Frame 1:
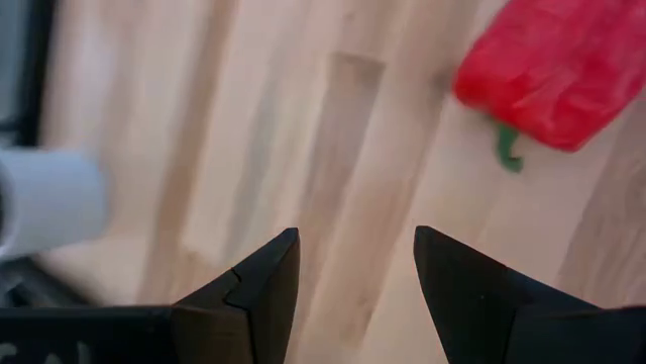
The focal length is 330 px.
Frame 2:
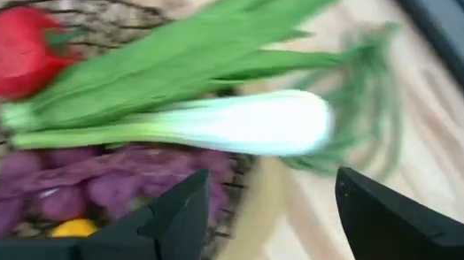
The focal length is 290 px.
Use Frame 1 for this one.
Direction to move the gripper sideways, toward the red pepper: right.
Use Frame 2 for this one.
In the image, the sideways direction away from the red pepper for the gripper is right.
